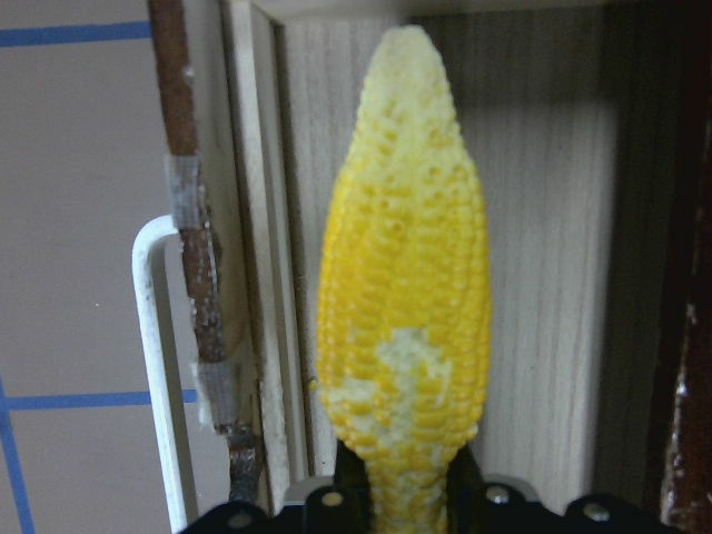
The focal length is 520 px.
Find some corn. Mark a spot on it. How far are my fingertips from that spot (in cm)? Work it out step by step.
Where the fingertips would meet: at (398, 454), depth ≈ 16.0 cm
Corn: at (404, 284), depth ≈ 11.9 cm
Ahead = object depth − fingertip depth = 11.9 − 16.0 = -4.1 cm
Right of the fingertips ≈ -0.2 cm
Down from the fingertips ≈ -5.4 cm
Total distance = √(ahead² + right² + down²) = √((-4.1)² + (-0.2)² + (-5.4)²) = 6.8 cm
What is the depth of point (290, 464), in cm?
17.9
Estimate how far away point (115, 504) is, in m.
0.357
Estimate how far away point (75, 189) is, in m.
0.312
